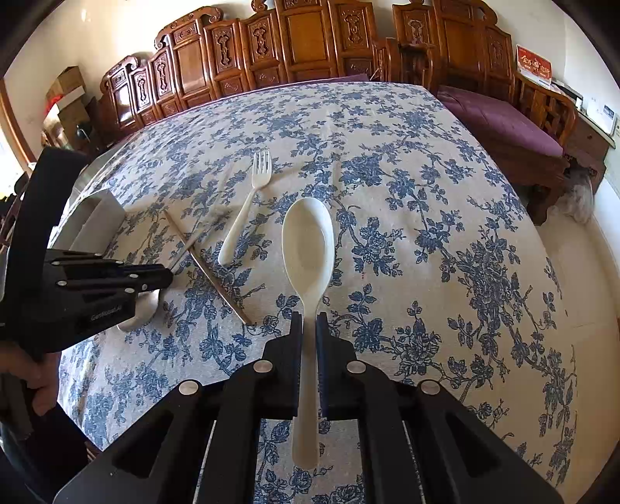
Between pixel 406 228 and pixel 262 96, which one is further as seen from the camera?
pixel 262 96

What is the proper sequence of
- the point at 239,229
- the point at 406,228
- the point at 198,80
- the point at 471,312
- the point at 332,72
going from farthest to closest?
the point at 198,80, the point at 332,72, the point at 239,229, the point at 406,228, the point at 471,312

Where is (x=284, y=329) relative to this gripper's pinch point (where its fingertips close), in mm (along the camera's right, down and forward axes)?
(-18, 9, 28)

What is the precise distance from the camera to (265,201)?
0.237 metres

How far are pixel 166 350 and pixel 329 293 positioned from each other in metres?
0.137

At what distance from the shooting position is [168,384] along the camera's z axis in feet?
0.460

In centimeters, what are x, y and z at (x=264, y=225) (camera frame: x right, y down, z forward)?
(-4.1, -3.4, 21.7)

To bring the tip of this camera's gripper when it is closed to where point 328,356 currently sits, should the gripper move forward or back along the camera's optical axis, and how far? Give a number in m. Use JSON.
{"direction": "back", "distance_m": 0.042}

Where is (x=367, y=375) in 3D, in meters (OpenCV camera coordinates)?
(0.020, 0.039, 0.073)

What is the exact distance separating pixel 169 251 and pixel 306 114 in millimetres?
325

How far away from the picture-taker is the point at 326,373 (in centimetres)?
7.8

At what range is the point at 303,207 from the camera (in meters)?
0.144

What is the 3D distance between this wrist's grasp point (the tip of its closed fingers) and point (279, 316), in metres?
0.040

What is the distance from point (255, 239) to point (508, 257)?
0.231 m

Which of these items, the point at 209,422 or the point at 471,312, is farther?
the point at 471,312

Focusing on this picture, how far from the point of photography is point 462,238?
0.176 metres

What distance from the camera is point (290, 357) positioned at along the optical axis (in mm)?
87

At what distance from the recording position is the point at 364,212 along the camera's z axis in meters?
0.207

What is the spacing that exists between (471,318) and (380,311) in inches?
2.71

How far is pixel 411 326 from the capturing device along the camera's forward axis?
0.470ft

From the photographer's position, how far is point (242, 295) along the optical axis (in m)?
0.177

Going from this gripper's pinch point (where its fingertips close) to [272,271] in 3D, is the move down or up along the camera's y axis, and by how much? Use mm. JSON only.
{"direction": "up", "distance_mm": 29}

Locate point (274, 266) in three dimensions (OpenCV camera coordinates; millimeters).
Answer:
(-27, 3, 188)

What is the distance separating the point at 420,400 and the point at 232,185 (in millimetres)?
277

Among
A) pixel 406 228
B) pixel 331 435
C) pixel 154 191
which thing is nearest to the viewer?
pixel 331 435

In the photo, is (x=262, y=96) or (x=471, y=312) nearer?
(x=471, y=312)

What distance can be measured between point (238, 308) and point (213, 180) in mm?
194
